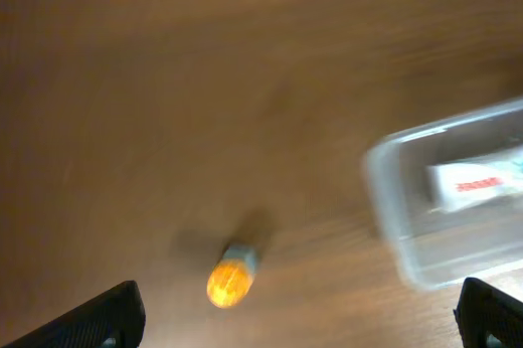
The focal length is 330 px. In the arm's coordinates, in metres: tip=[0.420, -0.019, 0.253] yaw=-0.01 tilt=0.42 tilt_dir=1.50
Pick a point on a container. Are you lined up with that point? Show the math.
Container: at (489, 239)
Where the gripper would land: (296, 203)
Gap right in the image: about 0.218 m
Gap up in the image: about -0.041 m
Image right, in the arm's axes = (cos(yaw), sin(yaw)) = (cos(-0.01), sin(-0.01)) = (1.000, -0.010)
Image up, in the arm's axes = (-sin(yaw), cos(yaw)) = (0.010, 1.000)
Move = gap right * image right + gap up * image up = 0.218 * (1.000, -0.010) + (-0.041) * (0.010, 1.000) = (0.218, -0.043) m
Goal = tip + move = (0.420, -0.019) + (0.218, -0.043) = (0.638, -0.062) m
Length of the move = sqrt(0.218^2 + (-0.043)^2) = 0.222 m
Lined up (within 0.02 m)? 0.222 >= 0.02, so no
